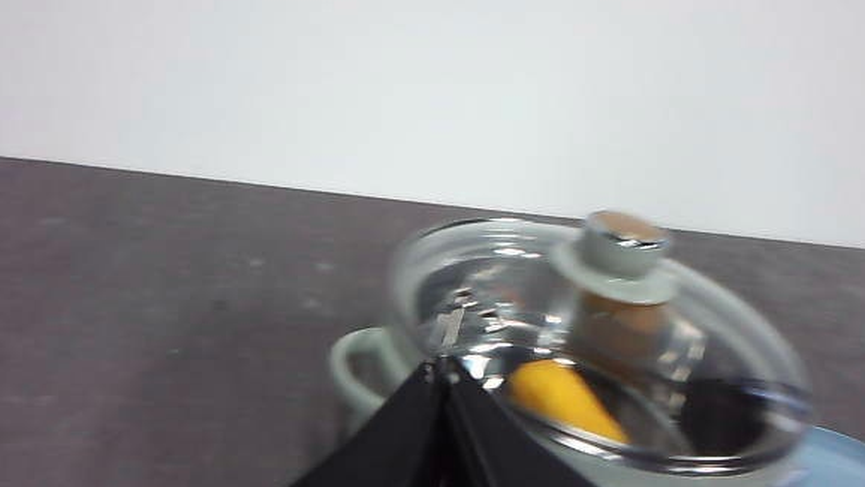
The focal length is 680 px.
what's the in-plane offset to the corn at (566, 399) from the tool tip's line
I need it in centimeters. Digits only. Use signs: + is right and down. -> [7.4, 15.6]
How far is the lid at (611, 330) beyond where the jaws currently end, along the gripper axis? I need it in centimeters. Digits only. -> 24.9
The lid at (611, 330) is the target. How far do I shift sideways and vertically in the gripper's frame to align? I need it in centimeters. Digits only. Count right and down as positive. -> [10.3, 12.2]
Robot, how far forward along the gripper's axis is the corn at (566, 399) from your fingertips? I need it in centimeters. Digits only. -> 22.8
